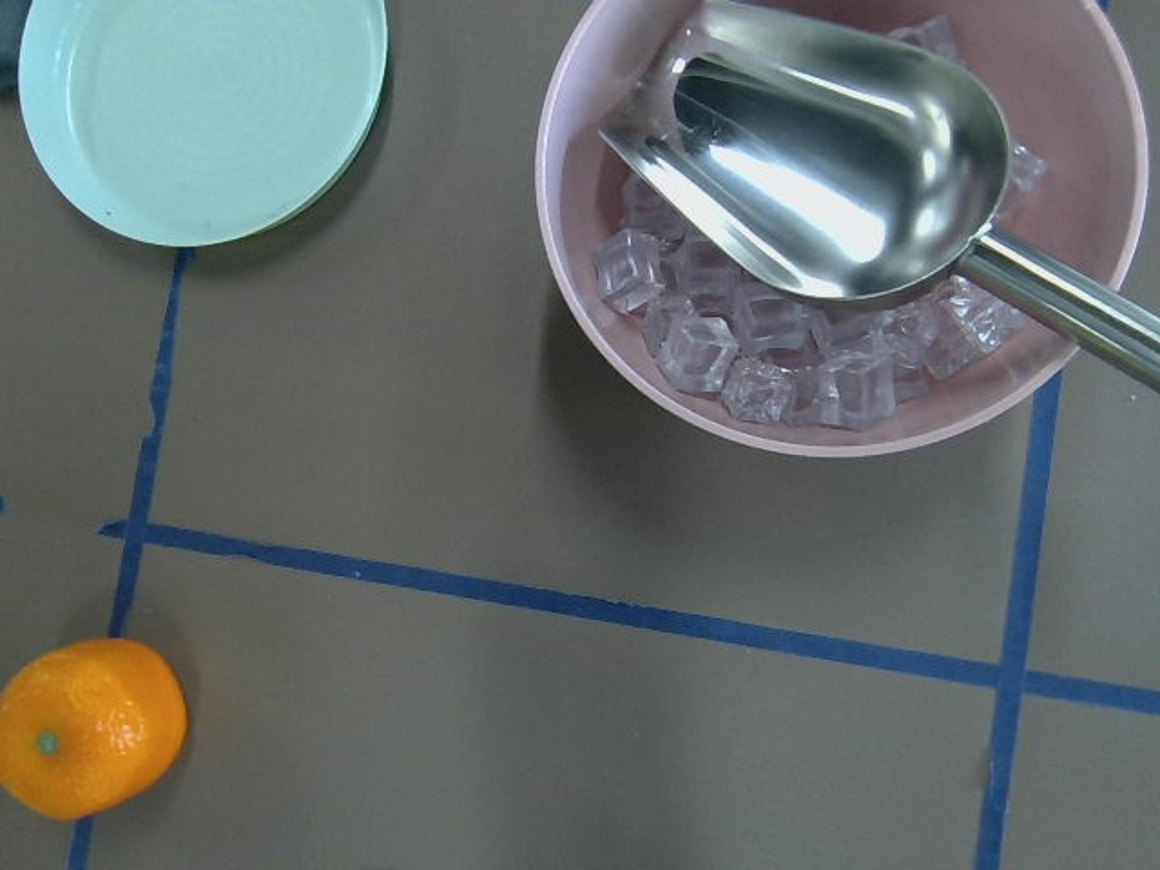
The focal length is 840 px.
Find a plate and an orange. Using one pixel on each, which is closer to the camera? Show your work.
Plate: at (187, 122), depth ≈ 41.0 cm
Orange: at (95, 716), depth ≈ 34.4 cm
Depths: 34.4 < 41.0
Closer to the camera: orange
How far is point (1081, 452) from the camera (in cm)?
35.4
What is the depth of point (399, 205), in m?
0.397
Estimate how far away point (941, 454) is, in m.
0.361
